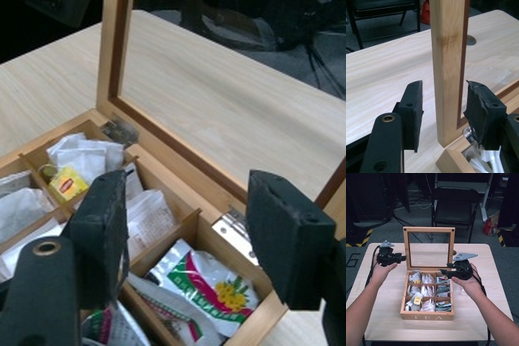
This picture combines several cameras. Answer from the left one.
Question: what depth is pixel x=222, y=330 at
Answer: 172 millimeters.

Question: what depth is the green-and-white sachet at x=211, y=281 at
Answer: 201 millimeters.

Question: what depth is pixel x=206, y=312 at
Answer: 190 millimeters.

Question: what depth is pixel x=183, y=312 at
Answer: 181 millimeters.

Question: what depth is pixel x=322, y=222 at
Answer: 70 millimeters.

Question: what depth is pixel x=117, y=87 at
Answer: 271 millimeters.

